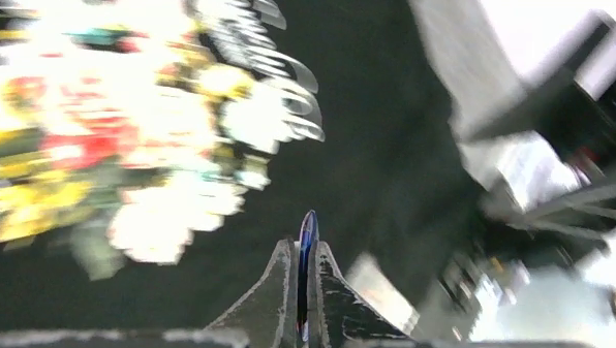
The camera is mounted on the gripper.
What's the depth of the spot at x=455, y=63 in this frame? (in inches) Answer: Around 23.6in
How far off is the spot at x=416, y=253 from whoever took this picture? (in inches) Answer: Around 19.9in
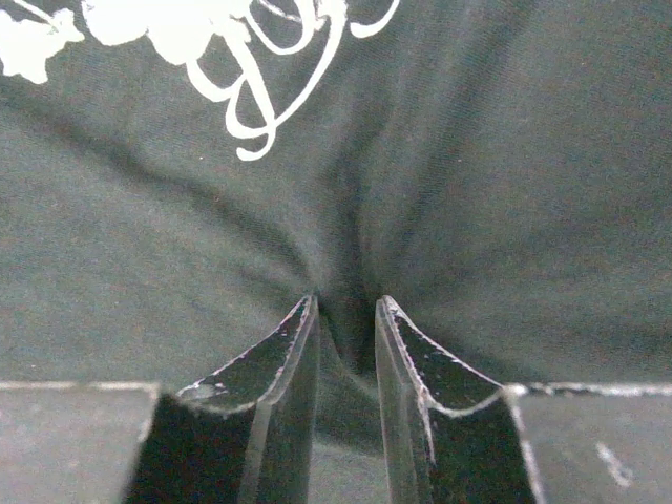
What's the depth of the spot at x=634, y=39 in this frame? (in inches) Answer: Around 4.8in
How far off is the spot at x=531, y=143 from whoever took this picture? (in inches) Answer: Around 5.2in
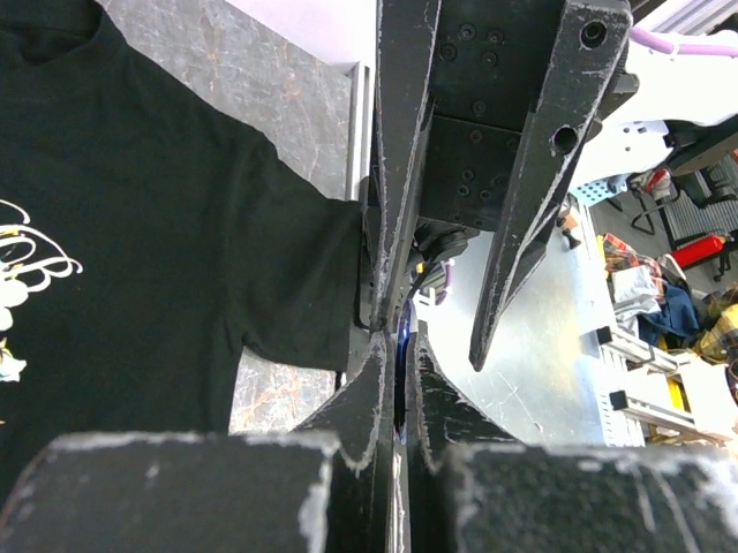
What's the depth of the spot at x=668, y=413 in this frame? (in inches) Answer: Around 32.4in
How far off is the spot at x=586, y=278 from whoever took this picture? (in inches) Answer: Around 34.7in
